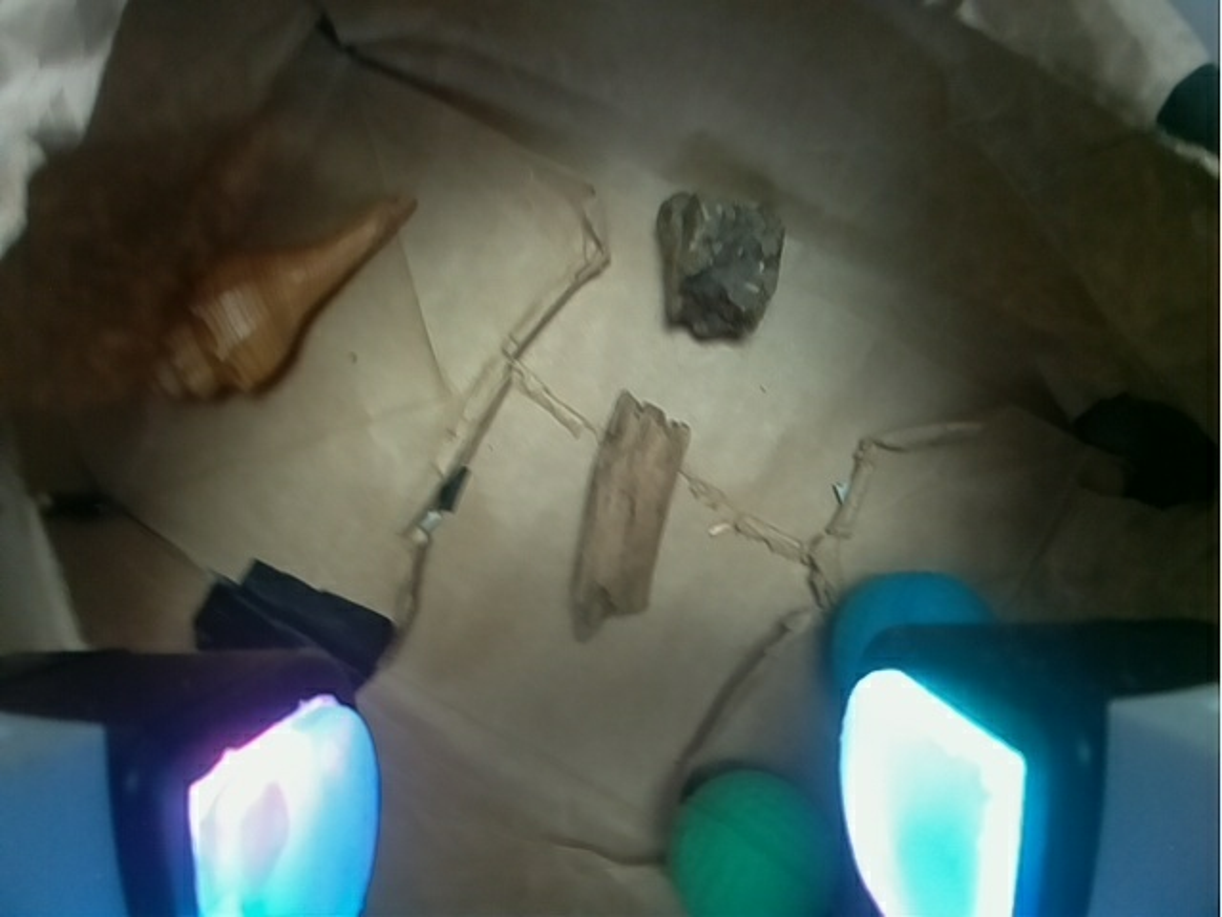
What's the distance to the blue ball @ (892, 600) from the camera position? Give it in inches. Roughly 6.1 in from the viewpoint.
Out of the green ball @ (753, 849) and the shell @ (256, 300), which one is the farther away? The shell is further away.
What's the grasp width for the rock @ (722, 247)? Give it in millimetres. Somewhere near 29 mm.
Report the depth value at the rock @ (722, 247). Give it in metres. Estimated at 0.154 m.
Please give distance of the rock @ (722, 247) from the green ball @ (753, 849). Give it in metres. It's about 0.143 m.
